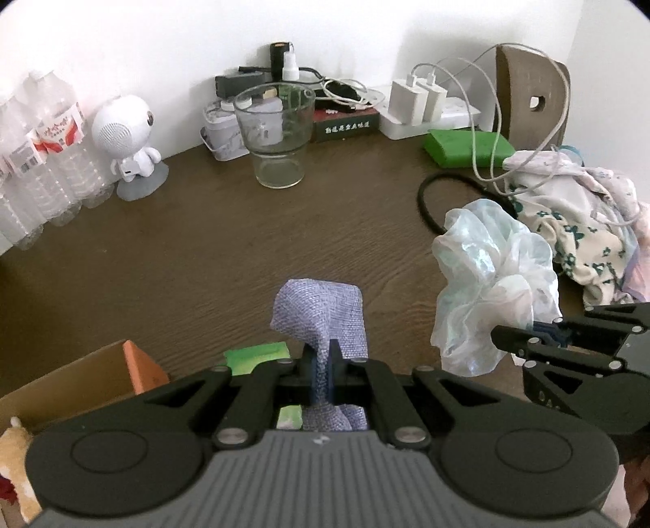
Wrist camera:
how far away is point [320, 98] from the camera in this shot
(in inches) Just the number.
15.3
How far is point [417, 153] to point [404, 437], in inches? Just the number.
16.6
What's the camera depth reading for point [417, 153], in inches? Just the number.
15.8
